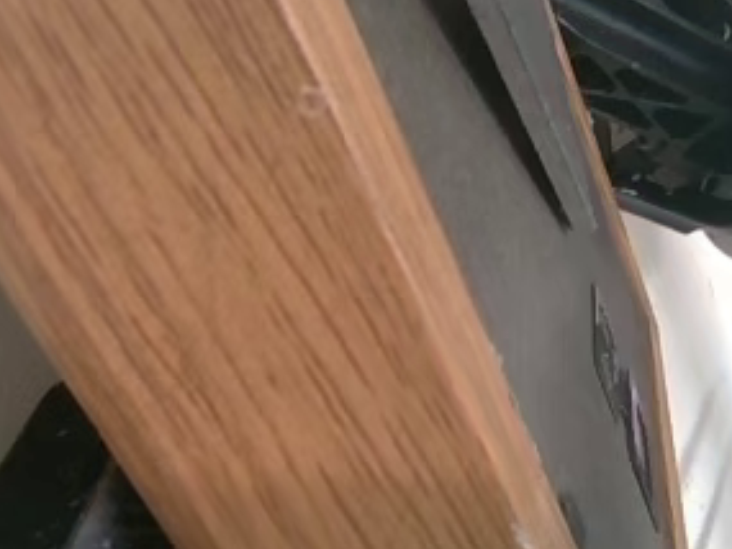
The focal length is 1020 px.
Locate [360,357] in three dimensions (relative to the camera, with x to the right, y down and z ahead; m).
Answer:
(0.000, 0.005, 0.059)

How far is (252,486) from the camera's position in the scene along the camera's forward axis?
6.3 cm

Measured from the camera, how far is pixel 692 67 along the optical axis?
17.1cm

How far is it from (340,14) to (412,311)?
18 millimetres

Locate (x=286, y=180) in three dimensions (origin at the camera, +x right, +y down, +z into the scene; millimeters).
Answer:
(-4, -5, 57)

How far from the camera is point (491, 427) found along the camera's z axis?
60 millimetres

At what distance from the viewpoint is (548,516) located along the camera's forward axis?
0.210ft

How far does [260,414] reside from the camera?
6.1cm

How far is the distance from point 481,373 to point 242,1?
0.083 ft

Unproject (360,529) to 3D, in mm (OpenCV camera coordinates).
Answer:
(0, 16, 63)

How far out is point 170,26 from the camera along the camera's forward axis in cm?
5.6

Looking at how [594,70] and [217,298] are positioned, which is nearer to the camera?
[217,298]

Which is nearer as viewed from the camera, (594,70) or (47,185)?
(47,185)

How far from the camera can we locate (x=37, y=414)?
0.08m

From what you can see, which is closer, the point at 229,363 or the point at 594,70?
the point at 229,363

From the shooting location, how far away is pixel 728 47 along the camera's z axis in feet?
0.57

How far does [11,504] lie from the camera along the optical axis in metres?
0.07

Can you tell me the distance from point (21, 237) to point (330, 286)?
1.8 cm

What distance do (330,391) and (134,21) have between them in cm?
2.3
